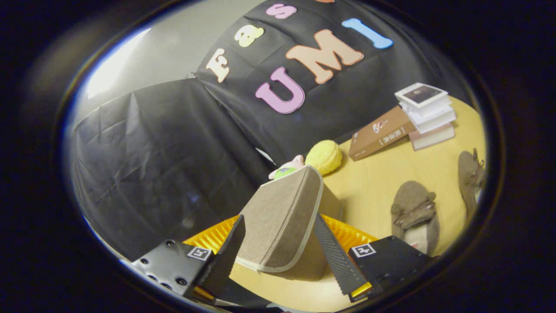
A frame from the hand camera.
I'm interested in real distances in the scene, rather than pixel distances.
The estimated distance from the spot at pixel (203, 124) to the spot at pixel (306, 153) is 77.2 centimetres.
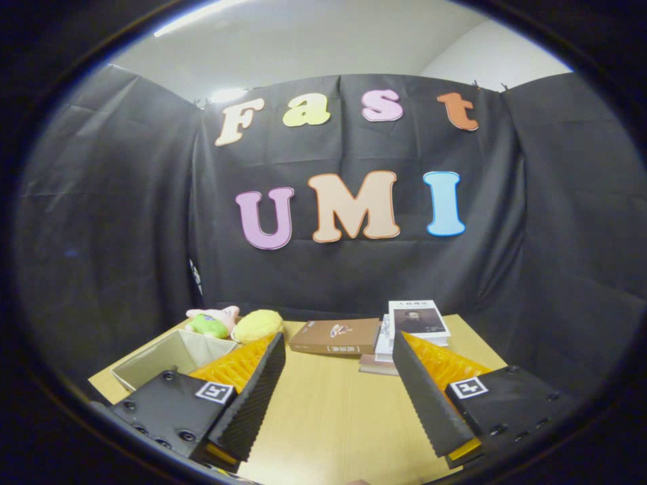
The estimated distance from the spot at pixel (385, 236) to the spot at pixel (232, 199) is 77.1 centimetres.
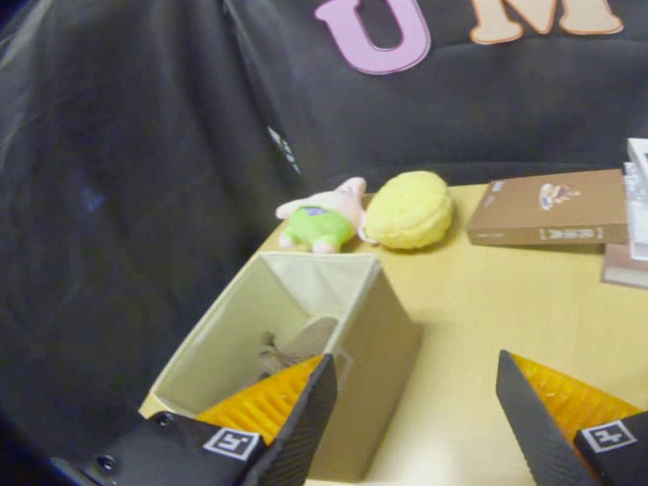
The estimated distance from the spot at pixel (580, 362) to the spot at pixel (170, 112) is 101.3 centimetres.
